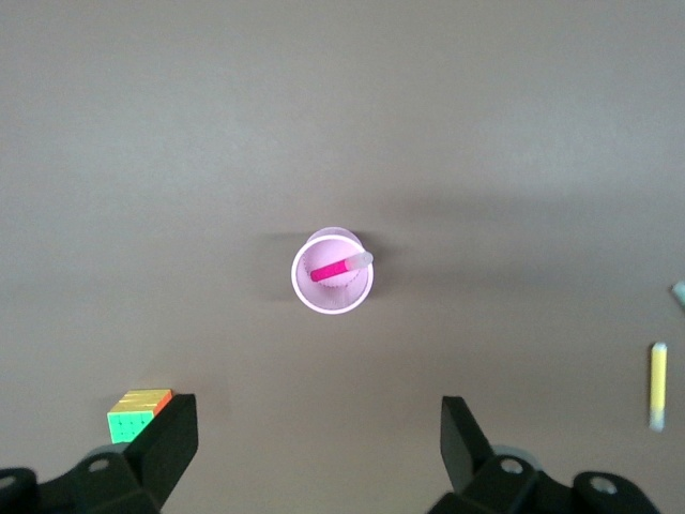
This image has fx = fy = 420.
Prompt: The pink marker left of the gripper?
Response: No.

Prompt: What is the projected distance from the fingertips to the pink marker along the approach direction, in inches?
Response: 11.3 inches.

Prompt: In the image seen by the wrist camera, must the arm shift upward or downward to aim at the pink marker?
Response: Up.

